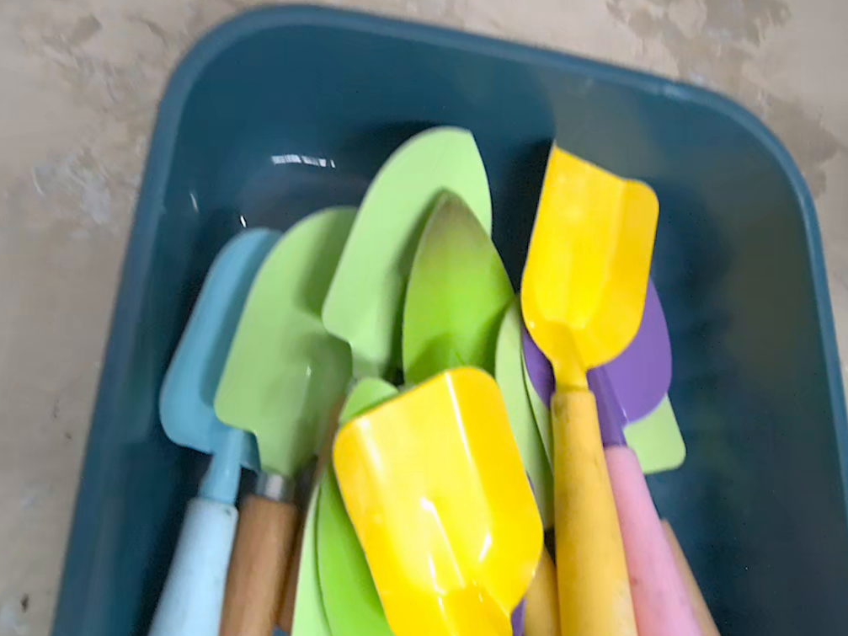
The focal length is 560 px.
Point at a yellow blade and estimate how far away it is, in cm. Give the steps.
Pixel: (584, 284)
Edge pixels: (564, 387), (608, 172)
Size in pixels = √((608 − 564)² + (387 − 172)²) = 219 px
Physical size ≈ 8.8 cm
Distance = focal length × physical size / size in pixels = 560 × 8.8 / 219 = 22.5 cm
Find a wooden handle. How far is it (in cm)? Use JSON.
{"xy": [253, 590], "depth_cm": 19.5}
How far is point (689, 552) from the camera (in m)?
0.25
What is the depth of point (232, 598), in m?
0.19
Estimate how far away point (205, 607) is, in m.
0.18
